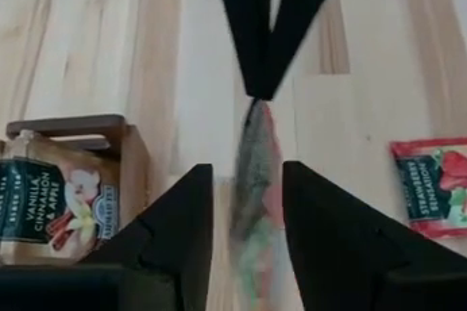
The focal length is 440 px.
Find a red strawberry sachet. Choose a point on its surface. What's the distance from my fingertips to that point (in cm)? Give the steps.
Where the fingertips would meet: pixel (251, 185), depth ≈ 11.0 cm
Red strawberry sachet: pixel (464, 199), depth ≈ 27.7 cm
Forward = object depth - fingertip depth = 27.7 - 11.0 = 16.7 cm
Right of the fingertips ≈ 15.2 cm
Down from the fingertips ≈ 3.9 cm
Total distance = √(forward² + right² + down²) = √(16.7² + 15.2² + 3.9²) = 22.9 cm
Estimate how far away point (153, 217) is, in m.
0.075
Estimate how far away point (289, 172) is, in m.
0.100
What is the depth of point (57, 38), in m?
0.356
